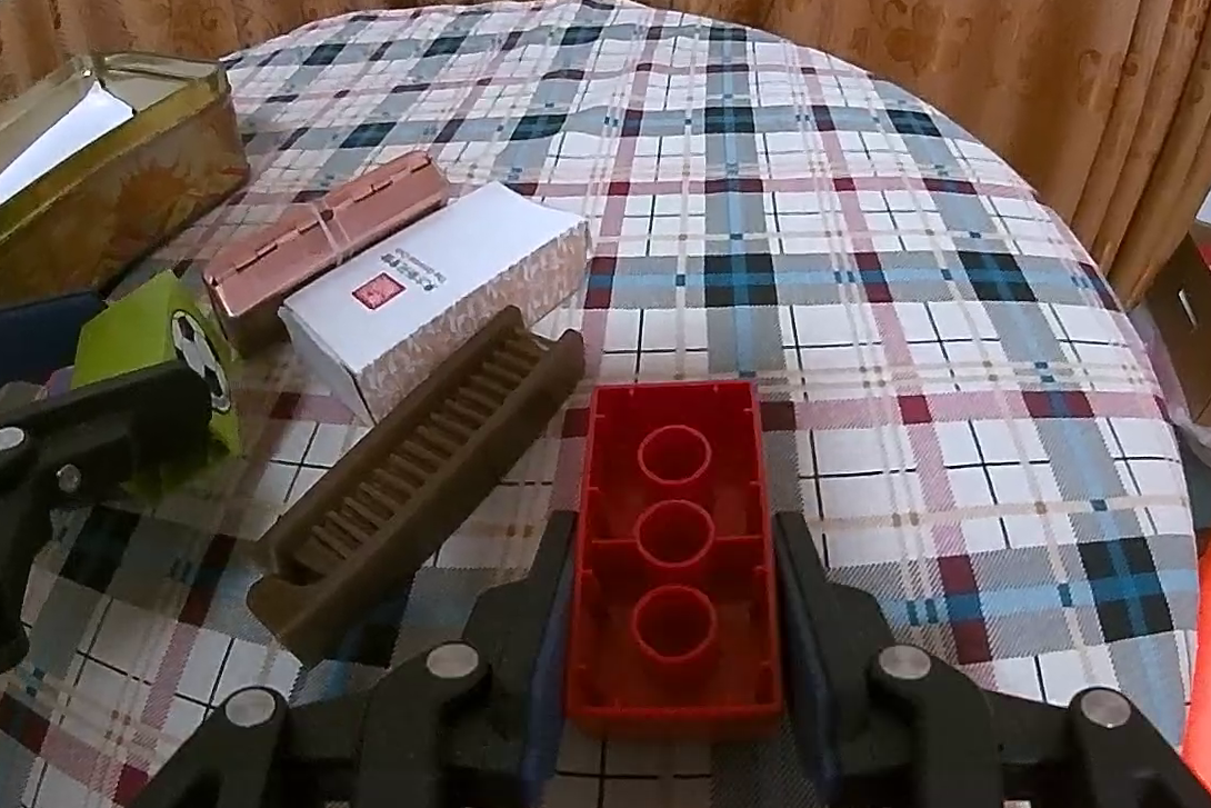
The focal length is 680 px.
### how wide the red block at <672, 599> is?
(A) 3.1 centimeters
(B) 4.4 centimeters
A

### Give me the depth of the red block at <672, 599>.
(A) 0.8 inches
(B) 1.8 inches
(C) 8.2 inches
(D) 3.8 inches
D

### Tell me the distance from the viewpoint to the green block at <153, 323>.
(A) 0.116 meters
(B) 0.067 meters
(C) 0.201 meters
A

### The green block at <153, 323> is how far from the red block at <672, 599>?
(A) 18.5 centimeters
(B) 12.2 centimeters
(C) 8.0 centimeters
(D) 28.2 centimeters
B

